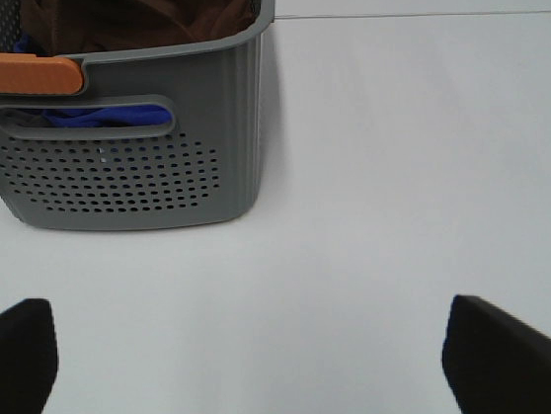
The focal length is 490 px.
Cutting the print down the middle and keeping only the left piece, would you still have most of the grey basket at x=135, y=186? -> yes
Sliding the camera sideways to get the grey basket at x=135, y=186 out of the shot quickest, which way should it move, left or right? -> right
